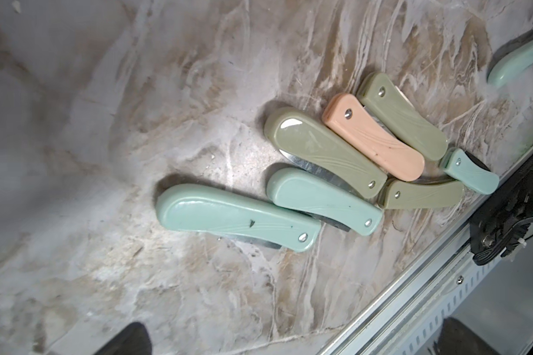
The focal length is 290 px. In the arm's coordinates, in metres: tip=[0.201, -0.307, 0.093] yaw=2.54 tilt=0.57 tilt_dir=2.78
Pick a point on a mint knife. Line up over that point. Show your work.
Mint knife: pixel (193, 206)
Where the gripper would land: (222, 233)
Error right in the image ≈ -0.013 m
Error up in the image ≈ 0.018 m
Image right, in the arm's axes = (cos(yaw), sin(yaw)) = (cos(2.54), sin(2.54)) = (-0.824, 0.566)
Image up, in the arm's axes = (-sin(yaw), cos(yaw)) = (-0.566, -0.824)
Move = error right × image right + error up × image up = -0.013 × (-0.824, 0.566) + 0.018 × (-0.566, -0.824) = (0.001, -0.022) m
Goal = tip + move = (0.201, -0.307) + (0.001, -0.022) = (0.202, -0.329) m
Distance to move = √(0.001² + (-0.022)²) = 0.022 m
Lined up to begin with (within 0.02 m)? 0.022 ≥ 0.02, so no
